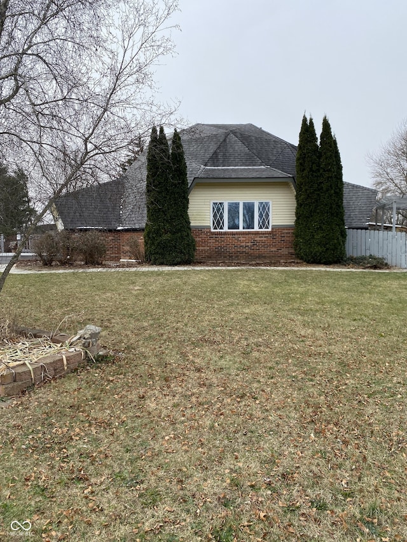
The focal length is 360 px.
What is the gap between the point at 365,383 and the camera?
3.75 metres

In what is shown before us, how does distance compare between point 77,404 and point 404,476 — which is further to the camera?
point 77,404

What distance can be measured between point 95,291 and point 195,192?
846 centimetres

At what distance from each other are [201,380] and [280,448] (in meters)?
1.33

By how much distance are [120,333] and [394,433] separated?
3830 millimetres

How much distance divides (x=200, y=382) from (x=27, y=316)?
13.1ft

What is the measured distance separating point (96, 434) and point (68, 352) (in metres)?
1.49

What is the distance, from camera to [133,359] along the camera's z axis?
14.6ft

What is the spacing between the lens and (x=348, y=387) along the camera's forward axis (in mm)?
3639

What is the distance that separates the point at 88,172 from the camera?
4605mm

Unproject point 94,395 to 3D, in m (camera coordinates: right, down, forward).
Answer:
(-1.04, 1.19, 3.45)

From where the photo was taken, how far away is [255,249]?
16109 millimetres

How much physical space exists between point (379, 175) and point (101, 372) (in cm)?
3678

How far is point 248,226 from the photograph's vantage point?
16094 mm

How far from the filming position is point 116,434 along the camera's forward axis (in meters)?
2.80

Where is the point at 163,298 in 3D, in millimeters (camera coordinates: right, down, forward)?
(-870, 613, 7918)

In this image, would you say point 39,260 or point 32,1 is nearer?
point 32,1

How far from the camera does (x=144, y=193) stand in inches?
209

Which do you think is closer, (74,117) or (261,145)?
(74,117)

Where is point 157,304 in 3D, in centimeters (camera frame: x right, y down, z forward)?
(-95, 68, 745)

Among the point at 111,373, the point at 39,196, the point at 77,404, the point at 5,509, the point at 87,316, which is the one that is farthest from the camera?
the point at 87,316

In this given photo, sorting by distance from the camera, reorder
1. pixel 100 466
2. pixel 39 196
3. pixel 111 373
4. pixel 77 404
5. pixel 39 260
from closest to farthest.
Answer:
pixel 100 466 < pixel 77 404 < pixel 111 373 < pixel 39 196 < pixel 39 260

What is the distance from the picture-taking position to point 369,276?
11352 millimetres
